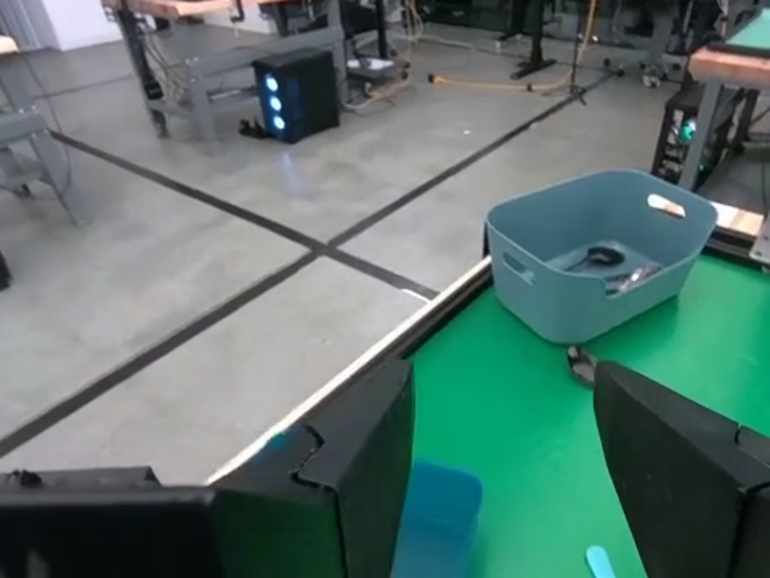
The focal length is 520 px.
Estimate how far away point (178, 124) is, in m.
3.514
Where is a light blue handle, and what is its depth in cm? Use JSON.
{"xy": [597, 554], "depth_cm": 41.5}
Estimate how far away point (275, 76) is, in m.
2.971
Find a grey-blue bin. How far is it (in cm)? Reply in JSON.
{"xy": [571, 302], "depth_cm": 55.8}
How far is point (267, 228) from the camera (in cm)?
243.7
